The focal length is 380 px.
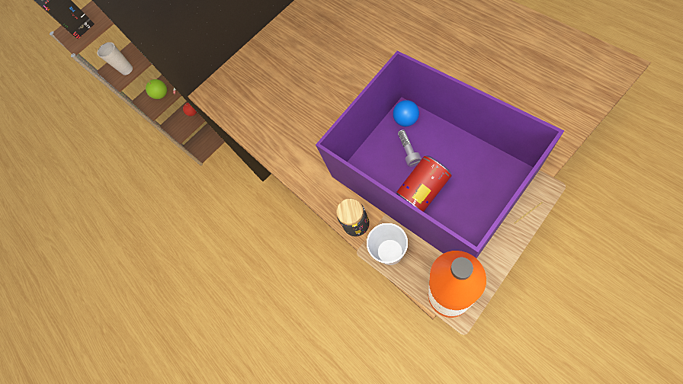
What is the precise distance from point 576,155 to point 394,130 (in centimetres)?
97.9

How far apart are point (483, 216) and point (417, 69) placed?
14.68 inches

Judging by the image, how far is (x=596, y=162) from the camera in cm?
152.8

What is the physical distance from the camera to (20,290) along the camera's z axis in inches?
71.73

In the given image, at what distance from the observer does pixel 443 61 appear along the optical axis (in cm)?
107.1

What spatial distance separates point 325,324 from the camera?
4.896 ft

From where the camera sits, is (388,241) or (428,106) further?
(428,106)

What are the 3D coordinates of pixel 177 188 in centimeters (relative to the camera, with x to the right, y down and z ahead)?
(-79.7, -1.7, 187.1)

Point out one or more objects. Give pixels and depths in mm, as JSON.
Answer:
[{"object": "jar", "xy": [352, 217], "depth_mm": 839}, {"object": "ball", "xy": [405, 113], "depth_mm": 952}, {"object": "can", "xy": [424, 183], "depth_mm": 811}, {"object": "bottle", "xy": [455, 283], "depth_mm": 573}]

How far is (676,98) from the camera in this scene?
61.59 inches

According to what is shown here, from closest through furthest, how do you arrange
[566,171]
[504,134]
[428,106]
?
[504,134], [428,106], [566,171]

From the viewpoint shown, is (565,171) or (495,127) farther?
(565,171)

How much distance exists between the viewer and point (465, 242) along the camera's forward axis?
2.299 ft

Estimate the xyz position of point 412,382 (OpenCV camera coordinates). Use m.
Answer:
(0.252, 0.673, 1.360)

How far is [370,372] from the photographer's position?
55.02 inches

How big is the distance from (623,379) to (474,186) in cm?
92.6

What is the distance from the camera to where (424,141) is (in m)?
0.981

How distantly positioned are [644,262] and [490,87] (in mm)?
931
